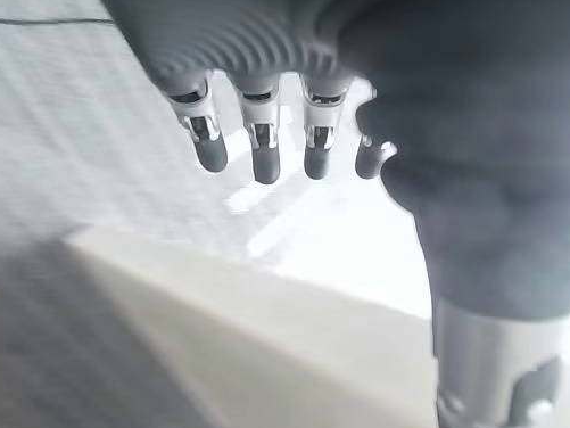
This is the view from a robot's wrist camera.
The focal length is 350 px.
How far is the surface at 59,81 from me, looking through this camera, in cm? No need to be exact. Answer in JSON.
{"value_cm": 59}
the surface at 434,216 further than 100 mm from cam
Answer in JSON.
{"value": false}
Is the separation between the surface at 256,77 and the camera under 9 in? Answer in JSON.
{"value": true}
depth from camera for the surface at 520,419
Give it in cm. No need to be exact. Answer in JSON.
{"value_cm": 6}
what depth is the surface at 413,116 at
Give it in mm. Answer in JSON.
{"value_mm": 58}
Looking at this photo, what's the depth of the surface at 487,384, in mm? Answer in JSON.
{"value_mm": 63}
